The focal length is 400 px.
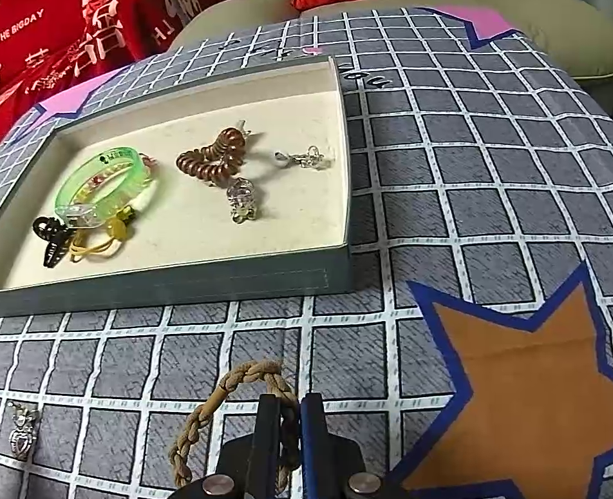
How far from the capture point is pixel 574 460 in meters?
0.12

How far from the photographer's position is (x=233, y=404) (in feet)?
0.55

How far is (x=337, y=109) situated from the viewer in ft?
0.99

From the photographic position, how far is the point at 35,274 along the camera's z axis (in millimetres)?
249

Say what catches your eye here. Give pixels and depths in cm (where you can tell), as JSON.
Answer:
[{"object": "brown coil band", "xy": [216, 157]}, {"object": "green bangle", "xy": [107, 184]}, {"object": "tan braided bracelet", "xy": [226, 415]}, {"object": "grey tray", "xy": [168, 295], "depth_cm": 19.9}, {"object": "silver clip", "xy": [22, 429], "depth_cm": 17.2}, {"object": "black clip", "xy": [52, 240], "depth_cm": 24.8}]

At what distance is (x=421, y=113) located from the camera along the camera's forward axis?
285 mm

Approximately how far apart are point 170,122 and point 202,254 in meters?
0.18

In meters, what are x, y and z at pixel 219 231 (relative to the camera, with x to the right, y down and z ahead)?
(-0.051, -0.012, 0.234)

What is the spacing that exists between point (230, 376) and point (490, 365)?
112mm

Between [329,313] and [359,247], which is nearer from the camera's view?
[329,313]

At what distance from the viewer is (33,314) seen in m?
0.23

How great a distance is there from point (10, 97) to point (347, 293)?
4.516 ft

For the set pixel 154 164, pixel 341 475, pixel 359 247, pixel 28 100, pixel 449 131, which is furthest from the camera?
pixel 28 100

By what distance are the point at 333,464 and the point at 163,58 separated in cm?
56.9

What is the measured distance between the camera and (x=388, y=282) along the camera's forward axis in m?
0.19

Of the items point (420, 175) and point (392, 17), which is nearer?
point (420, 175)

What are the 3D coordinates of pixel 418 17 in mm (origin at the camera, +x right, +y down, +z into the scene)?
(146, -305, 436)

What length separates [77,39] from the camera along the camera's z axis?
48.81 inches
